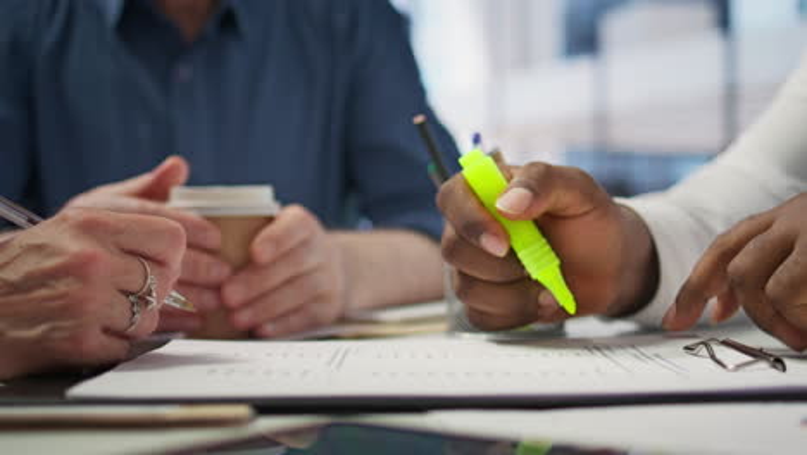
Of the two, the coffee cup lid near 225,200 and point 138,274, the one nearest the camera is point 138,274.
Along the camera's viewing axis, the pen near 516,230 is 76.3 centimetres out.
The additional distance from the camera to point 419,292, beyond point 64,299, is 44.6 centimetres.
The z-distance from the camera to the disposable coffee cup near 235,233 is 86.1 centimetres.
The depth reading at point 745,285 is 71.3 centimetres.
